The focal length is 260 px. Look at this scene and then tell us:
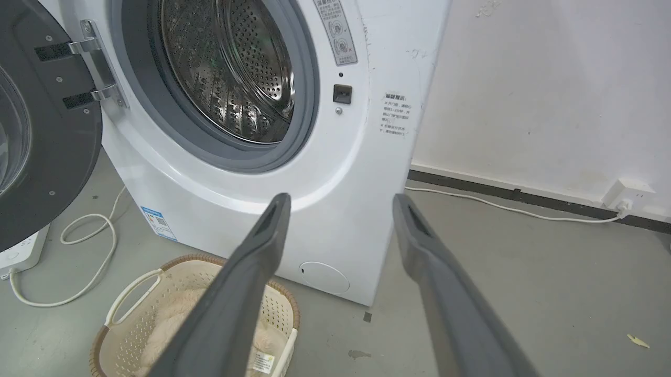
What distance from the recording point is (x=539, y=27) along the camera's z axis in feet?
1.953

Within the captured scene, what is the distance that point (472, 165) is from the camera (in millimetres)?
849

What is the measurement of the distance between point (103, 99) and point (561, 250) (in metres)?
1.137

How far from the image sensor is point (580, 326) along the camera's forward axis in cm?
55.4

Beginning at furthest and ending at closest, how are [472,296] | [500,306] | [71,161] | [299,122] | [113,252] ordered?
1. [113,252]
2. [500,306]
3. [71,161]
4. [299,122]
5. [472,296]

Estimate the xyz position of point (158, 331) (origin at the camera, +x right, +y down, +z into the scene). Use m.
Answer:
(-0.295, 0.244, 0.421)

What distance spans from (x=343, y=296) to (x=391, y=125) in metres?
0.424

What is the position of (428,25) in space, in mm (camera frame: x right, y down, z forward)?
(86, -145, 227)

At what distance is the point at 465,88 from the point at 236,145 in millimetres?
645

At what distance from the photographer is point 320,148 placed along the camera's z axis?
37.0 centimetres

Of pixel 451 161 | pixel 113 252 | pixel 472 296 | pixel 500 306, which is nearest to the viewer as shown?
pixel 472 296

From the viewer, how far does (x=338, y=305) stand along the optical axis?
594mm

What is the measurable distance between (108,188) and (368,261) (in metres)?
0.979

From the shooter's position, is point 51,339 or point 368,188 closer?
point 368,188

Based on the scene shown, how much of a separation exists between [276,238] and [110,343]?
51.8 centimetres

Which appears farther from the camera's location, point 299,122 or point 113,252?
point 113,252

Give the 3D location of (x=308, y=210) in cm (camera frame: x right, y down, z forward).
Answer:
(-4.1, 3.9, 42.5)

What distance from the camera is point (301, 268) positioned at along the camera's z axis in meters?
0.551

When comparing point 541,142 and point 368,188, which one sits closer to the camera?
point 368,188

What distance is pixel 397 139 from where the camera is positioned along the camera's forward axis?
30.1cm

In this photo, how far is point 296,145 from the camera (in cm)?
37.9

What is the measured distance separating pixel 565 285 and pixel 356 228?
629 mm

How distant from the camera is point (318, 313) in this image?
1.894 ft
